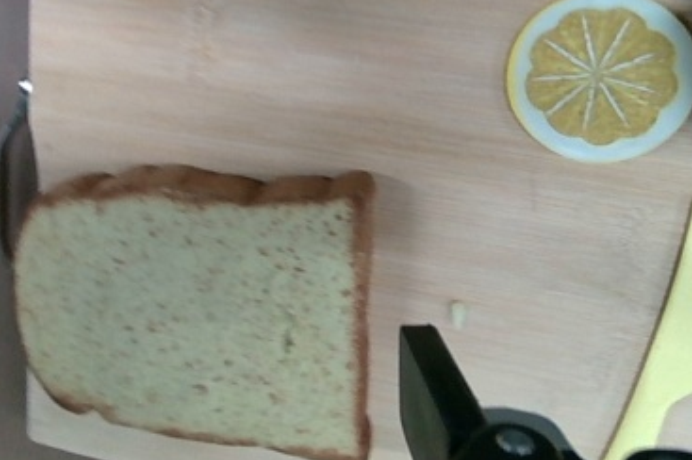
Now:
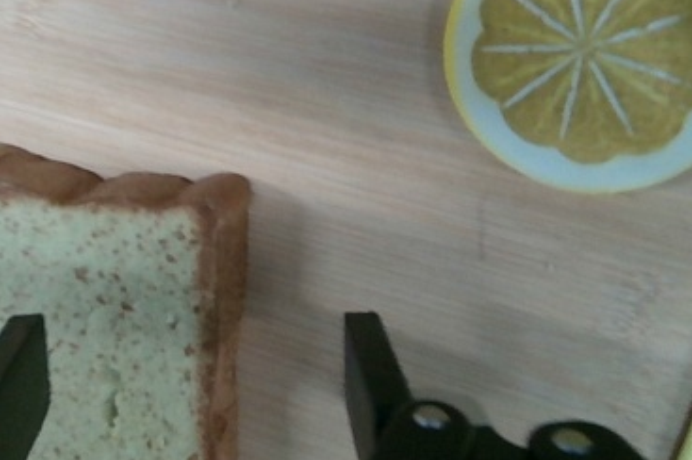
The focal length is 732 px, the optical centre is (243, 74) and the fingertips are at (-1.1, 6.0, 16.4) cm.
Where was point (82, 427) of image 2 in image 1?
[265, 356]
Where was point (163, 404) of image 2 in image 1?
[327, 332]
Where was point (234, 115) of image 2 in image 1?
[360, 132]
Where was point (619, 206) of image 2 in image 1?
[620, 169]
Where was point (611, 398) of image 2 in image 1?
[618, 287]
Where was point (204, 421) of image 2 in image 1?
[358, 338]
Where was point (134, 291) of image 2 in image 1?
[305, 258]
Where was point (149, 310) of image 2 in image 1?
[317, 269]
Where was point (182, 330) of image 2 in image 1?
[341, 280]
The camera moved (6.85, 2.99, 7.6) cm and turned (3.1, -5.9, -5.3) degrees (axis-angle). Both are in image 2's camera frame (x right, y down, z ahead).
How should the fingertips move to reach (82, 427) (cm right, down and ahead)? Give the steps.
Match in image 1: (265, 356)
Lens distortion: small
With the camera's turn undone = (265, 356) rotated by (-3.1, 5.9, 5.3) degrees = (313, 409)
Disparity in x = 313 - 82 = 231 px
Pixels from centre = 313 - 243 = 70 px
Depth = (focal length * move right - pixels from centre * move ahead) / disparity = (732 * 6.85 - 70 * 7.6) / 231 = (5014.2 - 532) / 231 = 4482.2 / 231 = 19.4 cm
Right of the camera = (x - centre x) * depth / focal length = (82 - 243) * 19.4 / 732 = -4.3 cm
Down from the camera = (y - centre y) * depth / focal length = (427 - 74) * 19.4 / 732 = 9.4 cm
From the fingertips = (right, down, depth) - fingertips = (-4.3, 9.4, 19.4) - (-1.1, 6.0, 16.4) = (-3.2, 3.4, 3.0) cm
Is that point where the fingertips would close? no
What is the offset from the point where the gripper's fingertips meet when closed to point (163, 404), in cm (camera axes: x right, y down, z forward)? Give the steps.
Match in image 1: (327, 332)
Lens distortion: small
With the camera's turn undone = (327, 332) rotated by (-3.1, 5.9, 5.3) degrees = (380, 392)
Disparity in x = 380 - 163 = 217 px
Pixels from centre = 380 - 243 = 137 px
Depth = (focal length * move right - pixels from centre * move ahead) / disparity = (732 * 6.85 - 137 * 7.6) / 217 = (5014.2 - 1041.2) / 217 = 3973 / 217 = 18.3 cm
Right of the camera = (x - centre x) * depth / focal length = (163 - 243) * 18.3 / 732 = -2.0 cm
Down from the camera = (y - centre y) * depth / focal length = (404 - 74) * 18.3 / 732 = 8.2 cm
From the fingertips = (right, down, depth) - fingertips = (-2.0, 8.2, 18.3) - (-1.1, 6.0, 16.4) = (-0.9, 2.2, 1.9) cm
Is that point where the fingertips would close? no
